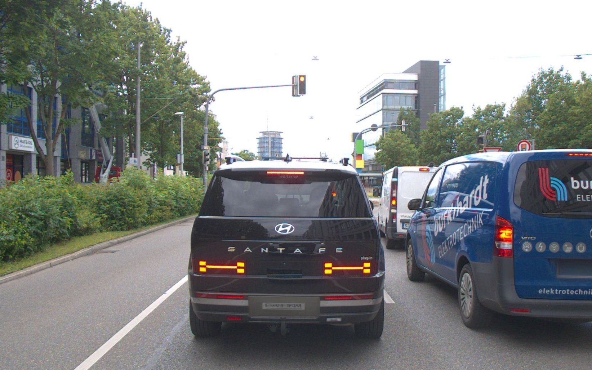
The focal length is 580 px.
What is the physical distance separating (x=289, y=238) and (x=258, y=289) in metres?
0.49

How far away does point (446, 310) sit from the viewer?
718 cm

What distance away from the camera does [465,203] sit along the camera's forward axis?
270 inches

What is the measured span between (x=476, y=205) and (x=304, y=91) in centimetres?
2200

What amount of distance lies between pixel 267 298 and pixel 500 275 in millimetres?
2296

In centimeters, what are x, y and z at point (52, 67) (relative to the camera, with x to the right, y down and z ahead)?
(-1304, -597, 3134)

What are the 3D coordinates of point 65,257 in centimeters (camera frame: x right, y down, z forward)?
(-483, 144, 1230)

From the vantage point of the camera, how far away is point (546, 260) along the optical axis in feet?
17.8

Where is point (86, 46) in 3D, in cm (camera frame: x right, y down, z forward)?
(-934, -589, 2616)

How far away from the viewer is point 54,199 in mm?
12869

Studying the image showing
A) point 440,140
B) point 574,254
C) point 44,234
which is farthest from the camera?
point 440,140

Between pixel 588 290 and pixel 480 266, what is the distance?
1.04 m

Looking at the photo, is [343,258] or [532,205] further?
[532,205]

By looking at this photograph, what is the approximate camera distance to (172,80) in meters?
48.9

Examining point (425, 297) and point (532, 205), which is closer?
point (532, 205)

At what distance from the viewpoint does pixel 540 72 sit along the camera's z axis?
62.9m

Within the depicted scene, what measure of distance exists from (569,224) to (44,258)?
33.5ft

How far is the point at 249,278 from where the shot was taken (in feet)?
15.9

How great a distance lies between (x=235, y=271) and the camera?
4.89 meters

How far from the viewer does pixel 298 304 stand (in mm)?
4768

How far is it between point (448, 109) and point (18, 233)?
6263 cm

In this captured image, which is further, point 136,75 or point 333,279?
point 136,75

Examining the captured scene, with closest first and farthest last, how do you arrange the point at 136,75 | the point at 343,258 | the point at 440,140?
the point at 343,258 → the point at 136,75 → the point at 440,140
